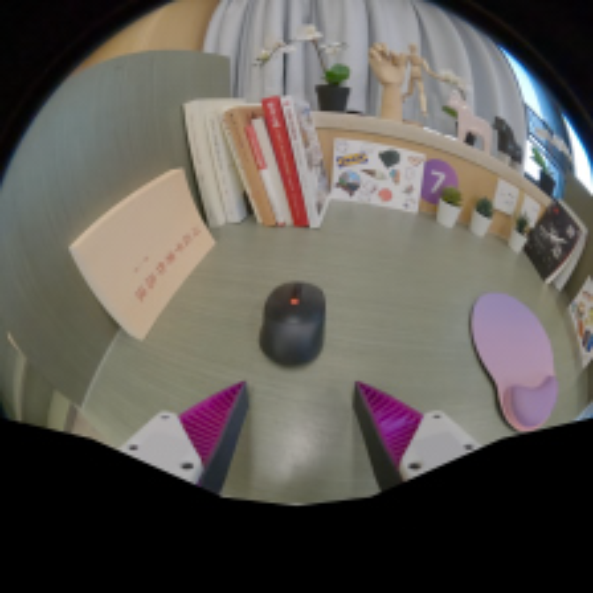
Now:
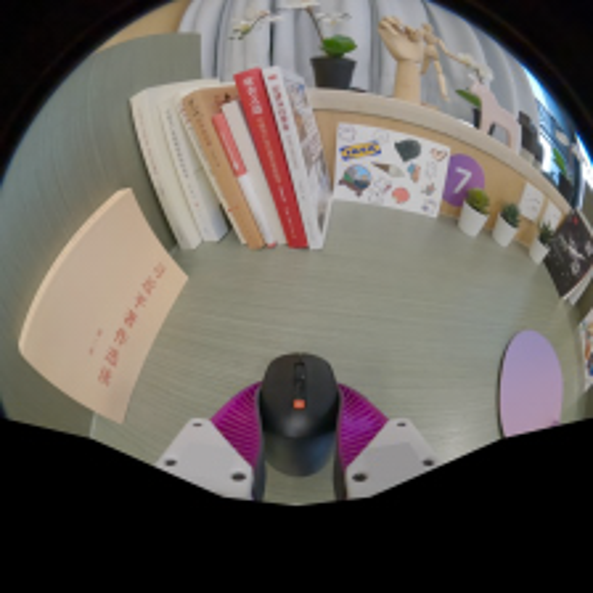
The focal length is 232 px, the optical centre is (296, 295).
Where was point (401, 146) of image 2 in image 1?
[384, 156]
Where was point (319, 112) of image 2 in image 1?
[320, 130]
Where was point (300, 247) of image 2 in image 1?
[302, 226]
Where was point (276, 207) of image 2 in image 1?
[286, 194]
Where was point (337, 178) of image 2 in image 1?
[334, 181]
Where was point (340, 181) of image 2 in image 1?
[336, 184]
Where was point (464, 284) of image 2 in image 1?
[435, 255]
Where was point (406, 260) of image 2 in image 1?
[384, 237]
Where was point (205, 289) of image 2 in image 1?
[229, 250]
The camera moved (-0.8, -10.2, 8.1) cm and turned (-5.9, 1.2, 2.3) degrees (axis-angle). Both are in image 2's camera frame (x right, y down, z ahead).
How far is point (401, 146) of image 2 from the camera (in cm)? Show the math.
Same point in image 1: (384, 156)
Lens distortion: too large to triangulate
Depth by eye ~ 30.8 cm
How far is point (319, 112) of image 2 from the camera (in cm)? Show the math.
Same point in image 1: (320, 130)
Lens distortion: too large to triangulate
Depth by eye ~ 29.6 cm
